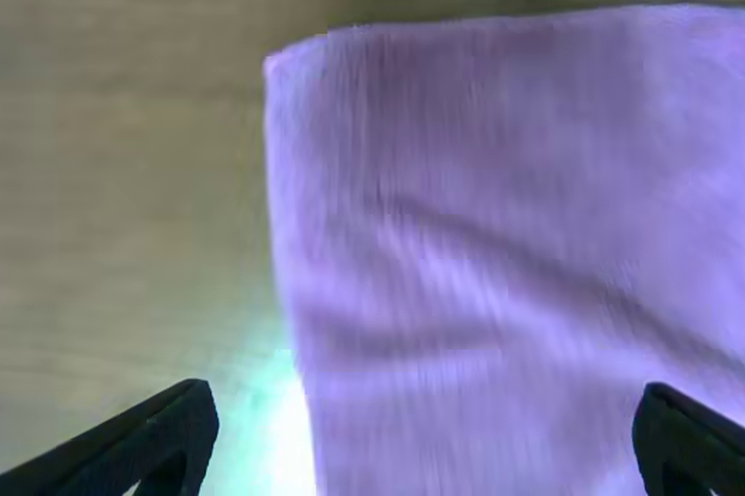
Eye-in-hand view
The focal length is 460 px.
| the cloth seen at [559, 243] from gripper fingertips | 6 inches. |
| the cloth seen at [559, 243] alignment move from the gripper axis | Right: 3 inches, down: 1 inch. |
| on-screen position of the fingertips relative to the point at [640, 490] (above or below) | Above. |
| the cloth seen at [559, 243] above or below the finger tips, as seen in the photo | Above. |
